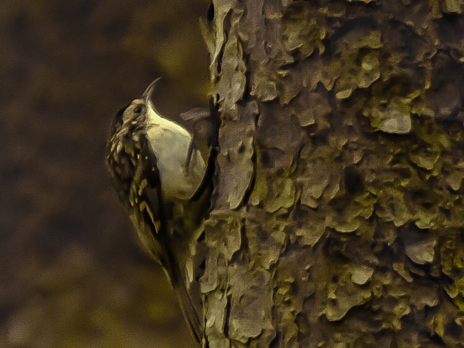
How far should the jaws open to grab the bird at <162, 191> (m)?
0.043 m
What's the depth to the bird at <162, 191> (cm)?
37.7 cm
